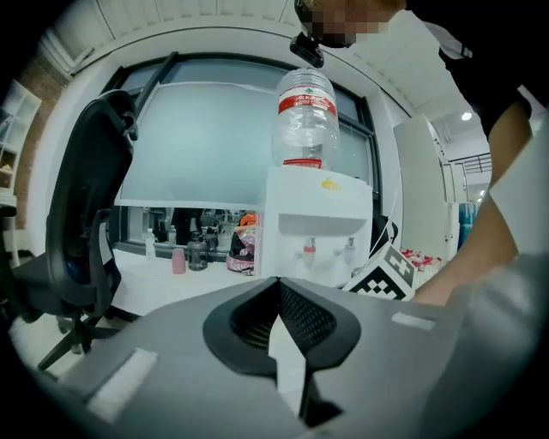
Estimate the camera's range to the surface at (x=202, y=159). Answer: 834 millimeters
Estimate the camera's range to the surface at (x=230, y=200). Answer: 900 millimeters
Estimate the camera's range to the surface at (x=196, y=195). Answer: 836 millimeters
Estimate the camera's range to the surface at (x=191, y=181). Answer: 822 millimeters
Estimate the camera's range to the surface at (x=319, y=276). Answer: 275 millimeters
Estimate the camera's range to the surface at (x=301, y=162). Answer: 325 millimeters
